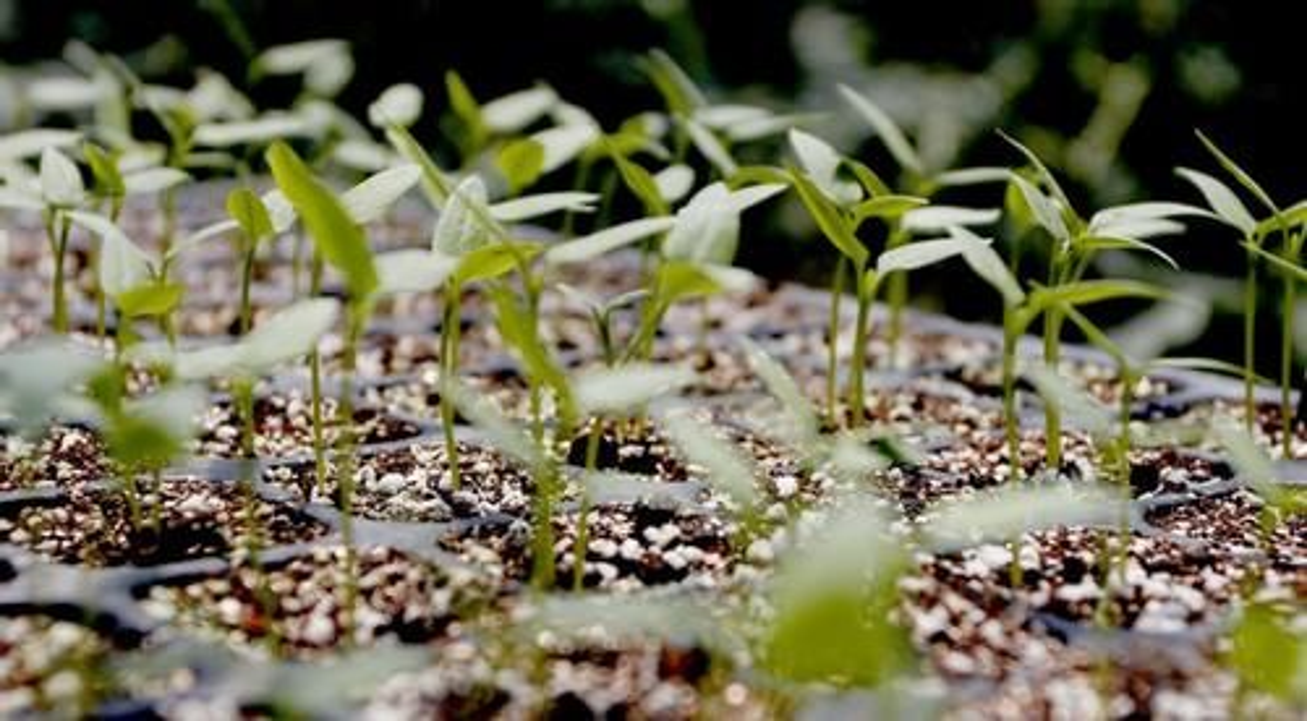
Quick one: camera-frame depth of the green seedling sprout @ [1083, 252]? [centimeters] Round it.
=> 51 cm
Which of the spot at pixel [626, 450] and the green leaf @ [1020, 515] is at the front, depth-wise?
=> the green leaf @ [1020, 515]
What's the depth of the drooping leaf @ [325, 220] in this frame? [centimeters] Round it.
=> 40 cm
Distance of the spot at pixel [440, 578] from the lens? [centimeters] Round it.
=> 44 cm
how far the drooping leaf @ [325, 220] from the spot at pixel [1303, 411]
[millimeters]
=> 241 mm
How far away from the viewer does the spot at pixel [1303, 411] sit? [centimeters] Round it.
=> 57 cm
